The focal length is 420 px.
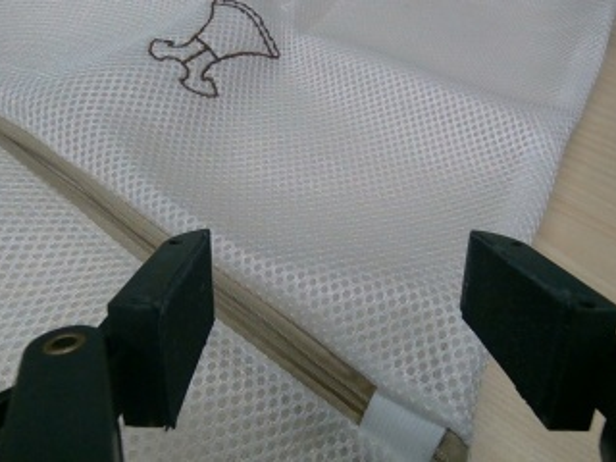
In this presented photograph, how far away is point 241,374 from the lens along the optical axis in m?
0.141

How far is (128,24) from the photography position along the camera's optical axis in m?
0.239

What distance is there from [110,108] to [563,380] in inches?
7.68

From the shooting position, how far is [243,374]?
14.2cm

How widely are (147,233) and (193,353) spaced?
3.85 inches

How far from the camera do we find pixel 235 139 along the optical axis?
0.211 meters

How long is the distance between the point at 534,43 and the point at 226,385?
0.311 meters

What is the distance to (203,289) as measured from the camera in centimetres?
8.4

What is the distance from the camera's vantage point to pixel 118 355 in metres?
0.063

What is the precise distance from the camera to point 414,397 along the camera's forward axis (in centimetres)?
13.1

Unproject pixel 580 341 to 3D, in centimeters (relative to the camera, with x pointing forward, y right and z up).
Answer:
(7.0, 4.5, -1.8)

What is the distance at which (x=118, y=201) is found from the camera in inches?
6.62

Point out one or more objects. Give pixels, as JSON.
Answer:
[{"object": "mesh bag", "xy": [328, 145]}]

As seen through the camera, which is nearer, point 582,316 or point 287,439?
point 582,316

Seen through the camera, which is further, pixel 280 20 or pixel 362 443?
pixel 280 20

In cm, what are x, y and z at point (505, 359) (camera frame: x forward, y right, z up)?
(8.6, 4.0, -2.6)

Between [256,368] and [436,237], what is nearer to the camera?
[256,368]

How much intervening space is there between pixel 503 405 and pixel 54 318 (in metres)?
0.164
